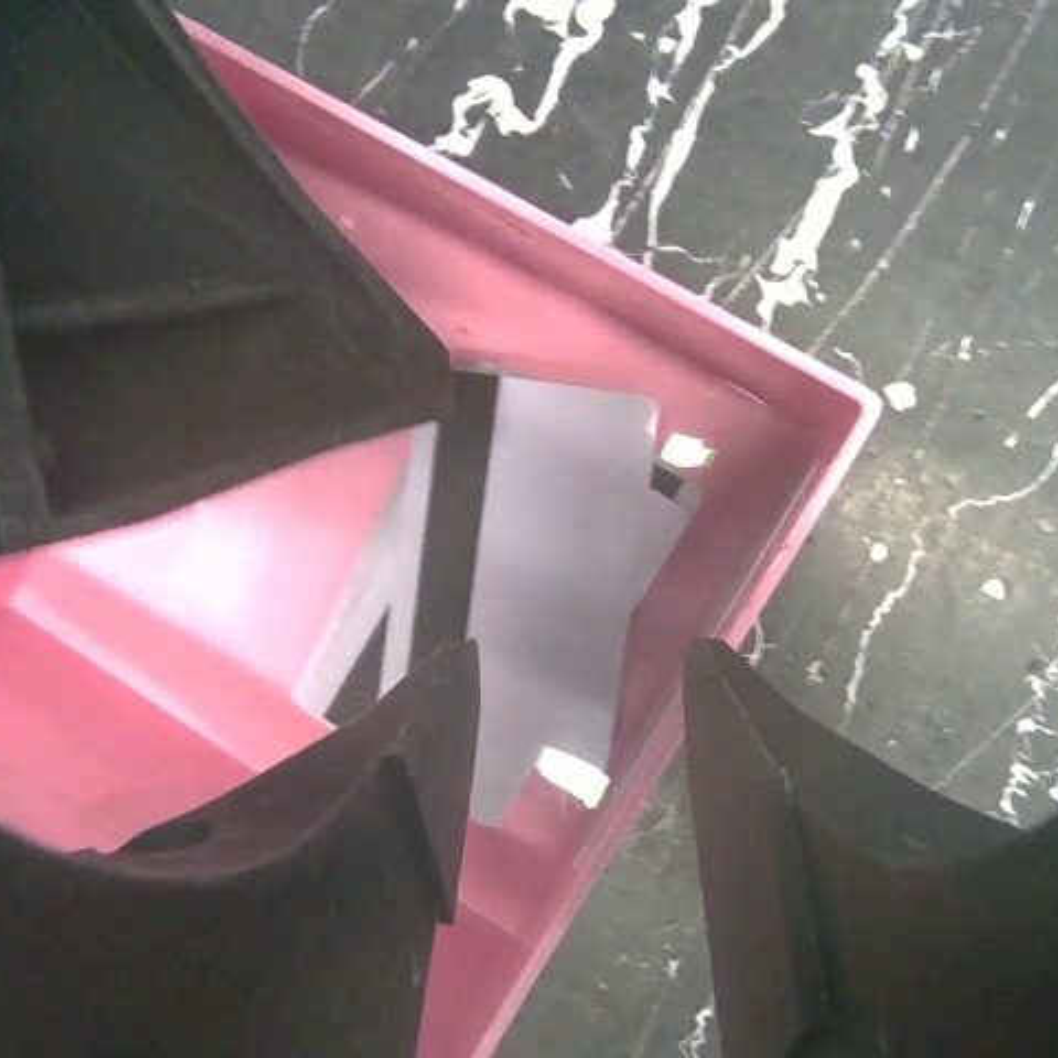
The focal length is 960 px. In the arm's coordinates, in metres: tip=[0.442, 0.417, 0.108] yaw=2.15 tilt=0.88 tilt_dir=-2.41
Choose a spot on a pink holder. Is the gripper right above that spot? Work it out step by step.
Pink holder: at (62, 682)
Where the gripper would land: (632, 621)
Offset right in the picture: about -0.132 m
Offset up in the picture: about -0.014 m
Picture right, in the arm's axes = (cos(yaw), sin(yaw)) = (cos(2.15), sin(2.15)) = (-0.547, 0.837)
Picture up, in the arm's axes = (-sin(yaw), cos(yaw)) = (-0.837, -0.547)
Move = offset right * picture right + offset up * picture up = -0.132 * (-0.547, 0.837) + (-0.014) * (-0.837, -0.547) = (0.084, -0.103) m
Target = tip + move = (0.442, 0.417) + (0.084, -0.103) = (0.526, 0.314) m
Distance to move = sqrt(0.084^2 + (-0.103)^2) = 0.133 m
Lined up (within 0.02 m)? 0.133 >= 0.02, so no
